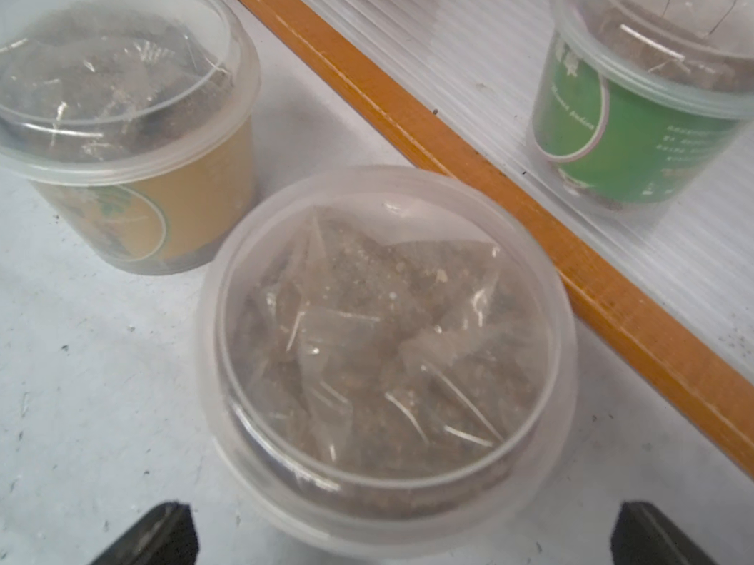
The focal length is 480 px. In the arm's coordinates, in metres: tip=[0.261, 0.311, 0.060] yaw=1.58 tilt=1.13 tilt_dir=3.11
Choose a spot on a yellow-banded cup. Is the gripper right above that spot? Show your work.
Yellow-banded cup: pixel (101, 123)
Where the gripper would land: (394, 561)
Gap right in the picture ≈ -0.082 m
Gap up in the picture ≈ 0.081 m
Picture right, in the arm's axes = (cos(yaw), sin(yaw)) = (cos(1.58), sin(1.58)) = (-0.009, 1.000)
Picture up, in the arm's axes = (-sin(yaw), cos(yaw)) = (-1.000, -0.009)
Move = gap right · picture right + gap up · picture up = -0.082 · (-0.009, 1.000) + 0.081 · (-1.000, -0.009) = (-0.080, -0.083) m
Target = tip + move = (0.261, 0.311) + (-0.080, -0.083) = (0.181, 0.228) m
Distance to move = √((-0.080)² + (-0.083)²) = 0.115 m
Lined up (within 0.02 m)? 0.115 ≥ 0.02, so no
